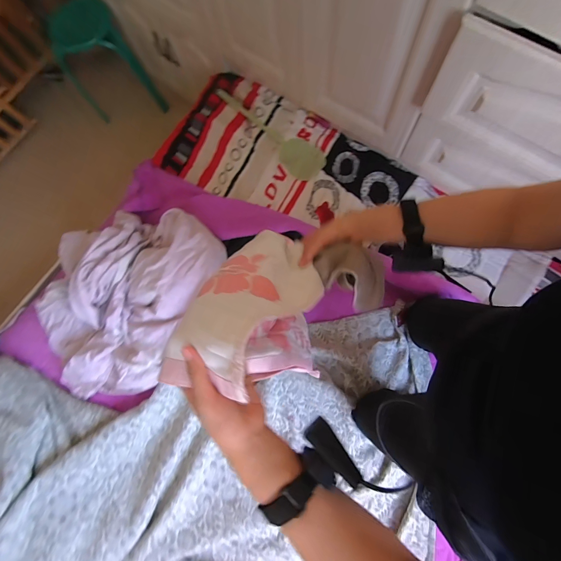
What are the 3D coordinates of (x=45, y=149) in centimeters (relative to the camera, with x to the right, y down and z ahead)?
(-126.9, -70.9, 160.2)

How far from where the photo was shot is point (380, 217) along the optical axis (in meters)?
0.44

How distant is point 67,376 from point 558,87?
1.30 metres

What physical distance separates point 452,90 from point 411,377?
0.70 meters

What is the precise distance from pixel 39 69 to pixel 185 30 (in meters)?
0.92

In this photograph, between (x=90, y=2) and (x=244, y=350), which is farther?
(x=90, y=2)

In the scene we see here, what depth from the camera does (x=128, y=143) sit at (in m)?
1.71

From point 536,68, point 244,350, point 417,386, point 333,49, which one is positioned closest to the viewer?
point 244,350

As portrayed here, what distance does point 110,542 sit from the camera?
0.75 m

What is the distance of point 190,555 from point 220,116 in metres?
1.30

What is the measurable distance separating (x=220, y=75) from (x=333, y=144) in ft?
1.59

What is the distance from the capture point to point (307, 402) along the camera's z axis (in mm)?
848

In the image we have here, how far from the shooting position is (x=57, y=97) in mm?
1493

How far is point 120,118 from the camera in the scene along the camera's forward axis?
1.57m

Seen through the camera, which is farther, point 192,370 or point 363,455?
point 363,455

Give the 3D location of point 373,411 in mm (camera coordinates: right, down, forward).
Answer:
(254, 360, 817)

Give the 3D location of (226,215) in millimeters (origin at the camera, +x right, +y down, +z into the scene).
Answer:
(-158, -190, 877)

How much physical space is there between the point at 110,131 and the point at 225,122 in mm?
996

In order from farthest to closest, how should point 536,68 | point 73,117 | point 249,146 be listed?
point 73,117
point 249,146
point 536,68

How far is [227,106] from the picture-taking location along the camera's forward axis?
3.404 feet

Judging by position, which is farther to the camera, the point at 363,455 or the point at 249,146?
the point at 249,146

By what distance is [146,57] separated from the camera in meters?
1.29

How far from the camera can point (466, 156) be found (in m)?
0.72
